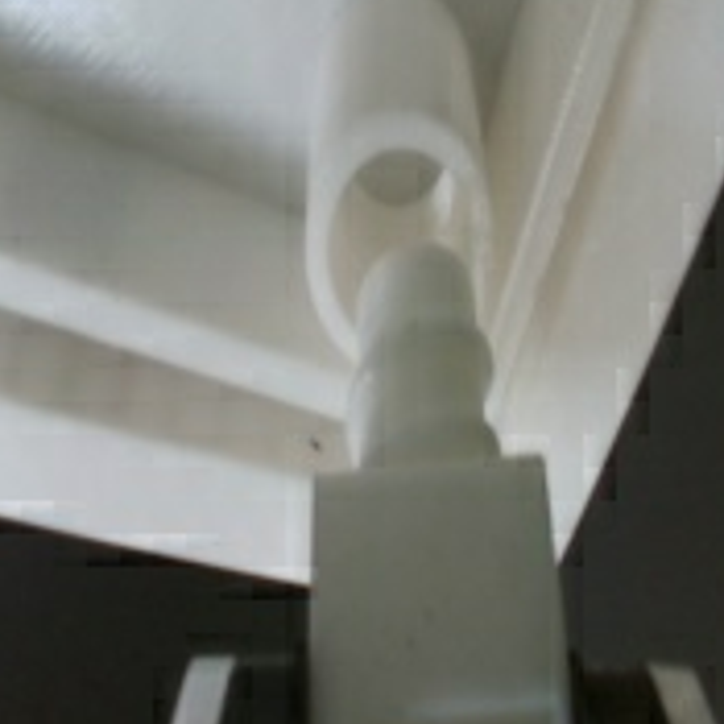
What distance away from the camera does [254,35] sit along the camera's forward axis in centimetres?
12.6

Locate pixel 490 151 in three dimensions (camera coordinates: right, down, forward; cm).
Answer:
(2.7, -2.5, 13.5)

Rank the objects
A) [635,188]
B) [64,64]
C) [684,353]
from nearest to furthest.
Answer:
1. [635,188]
2. [64,64]
3. [684,353]

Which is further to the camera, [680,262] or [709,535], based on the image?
[709,535]

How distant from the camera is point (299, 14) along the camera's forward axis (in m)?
0.125

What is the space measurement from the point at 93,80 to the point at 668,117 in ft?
0.344

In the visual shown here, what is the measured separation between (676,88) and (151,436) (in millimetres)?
100

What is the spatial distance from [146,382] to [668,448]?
0.134 metres

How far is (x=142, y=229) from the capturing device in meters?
0.132

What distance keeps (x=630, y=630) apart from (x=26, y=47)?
0.191 meters

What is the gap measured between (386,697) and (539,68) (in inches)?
2.94

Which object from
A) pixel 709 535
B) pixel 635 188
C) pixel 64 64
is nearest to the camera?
pixel 635 188

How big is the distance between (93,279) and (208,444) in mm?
28

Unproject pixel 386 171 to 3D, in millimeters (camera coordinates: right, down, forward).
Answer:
(5, -22, 134)

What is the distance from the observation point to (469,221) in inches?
4.74

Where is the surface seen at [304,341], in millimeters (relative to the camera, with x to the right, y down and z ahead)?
(-12, -2, 134)

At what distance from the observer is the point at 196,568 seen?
7.47 inches

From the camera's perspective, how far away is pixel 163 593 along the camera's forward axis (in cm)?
19.4

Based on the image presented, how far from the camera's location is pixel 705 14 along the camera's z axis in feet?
0.314

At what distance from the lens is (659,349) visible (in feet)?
0.527

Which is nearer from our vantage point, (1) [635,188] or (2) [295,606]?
(1) [635,188]

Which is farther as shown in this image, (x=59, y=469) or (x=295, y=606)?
(x=295, y=606)

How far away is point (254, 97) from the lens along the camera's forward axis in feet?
0.432
